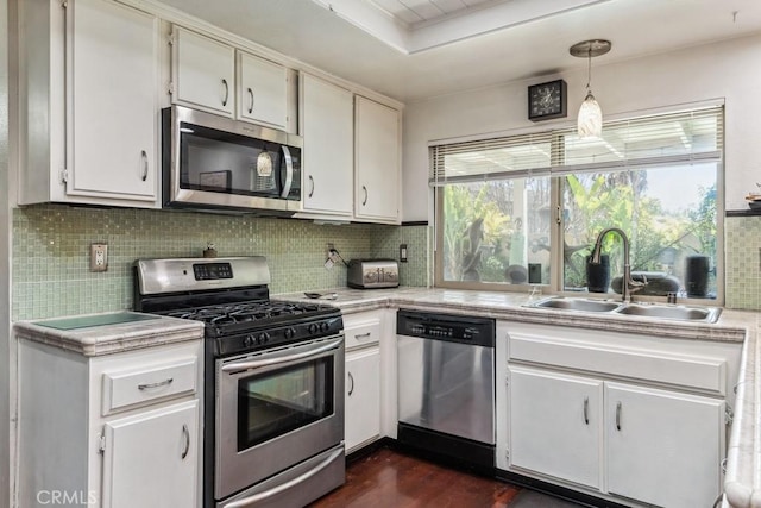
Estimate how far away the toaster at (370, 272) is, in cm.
337.7
